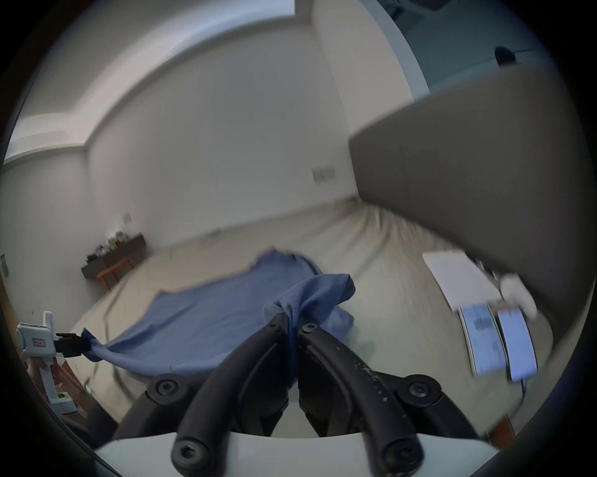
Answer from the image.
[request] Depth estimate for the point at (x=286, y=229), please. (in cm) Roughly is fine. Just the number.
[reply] 103
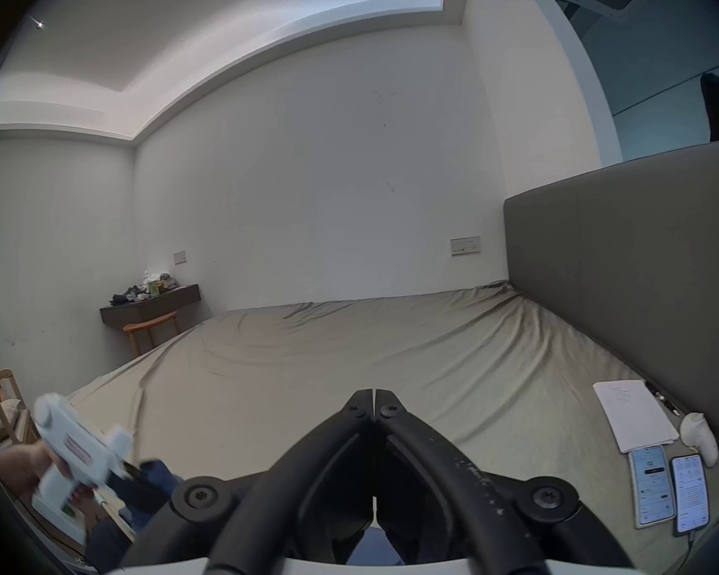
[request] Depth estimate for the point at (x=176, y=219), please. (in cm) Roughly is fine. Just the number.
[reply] 175
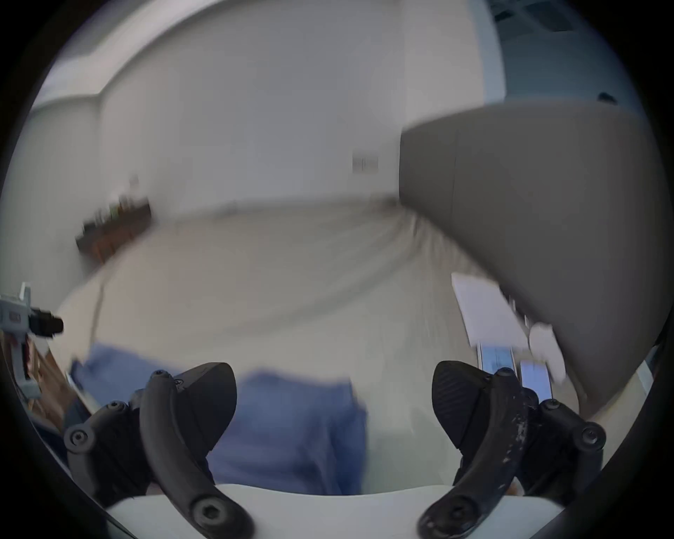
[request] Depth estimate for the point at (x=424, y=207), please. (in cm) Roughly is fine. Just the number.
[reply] 89
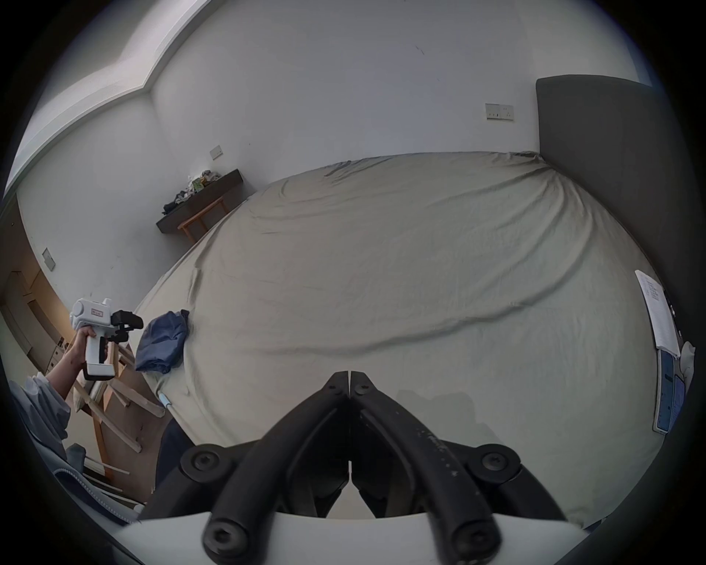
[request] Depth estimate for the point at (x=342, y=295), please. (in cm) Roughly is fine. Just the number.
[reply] 38
